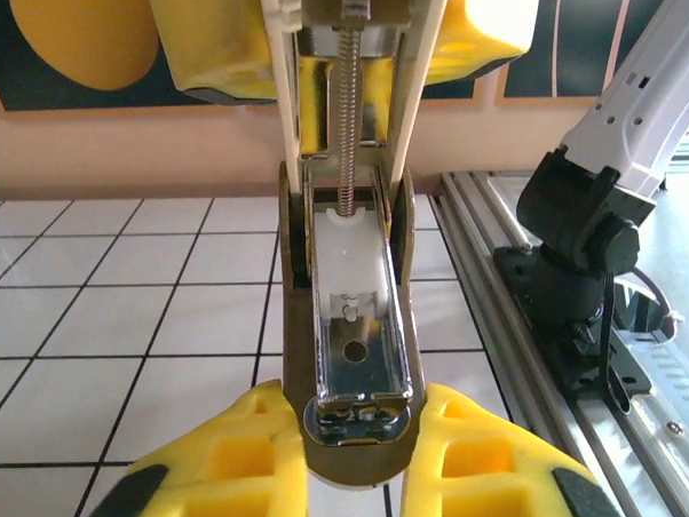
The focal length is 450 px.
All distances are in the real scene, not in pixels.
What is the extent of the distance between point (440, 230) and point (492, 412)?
0.262m

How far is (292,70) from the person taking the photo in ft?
0.229

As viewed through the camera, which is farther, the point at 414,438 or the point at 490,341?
the point at 490,341

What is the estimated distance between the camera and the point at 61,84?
0.602m

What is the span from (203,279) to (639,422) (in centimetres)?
41.1

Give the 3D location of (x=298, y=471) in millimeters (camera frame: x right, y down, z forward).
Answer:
(-7, 30, 63)

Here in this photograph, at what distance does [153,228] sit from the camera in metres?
0.567

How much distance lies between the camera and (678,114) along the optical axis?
30.7 cm

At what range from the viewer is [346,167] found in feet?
0.284

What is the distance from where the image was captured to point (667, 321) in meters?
0.426

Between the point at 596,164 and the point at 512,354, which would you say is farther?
the point at 512,354

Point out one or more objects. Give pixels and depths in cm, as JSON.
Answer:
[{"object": "aluminium rail", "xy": [496, 313], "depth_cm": 43.8}]

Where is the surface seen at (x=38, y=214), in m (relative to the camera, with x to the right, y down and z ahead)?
(-0.415, -0.060, 0.598)

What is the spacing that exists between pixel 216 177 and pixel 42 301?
0.307 meters

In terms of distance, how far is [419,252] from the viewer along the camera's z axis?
522 millimetres

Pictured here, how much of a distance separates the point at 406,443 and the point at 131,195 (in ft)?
2.374

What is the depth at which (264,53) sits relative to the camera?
6.2 centimetres
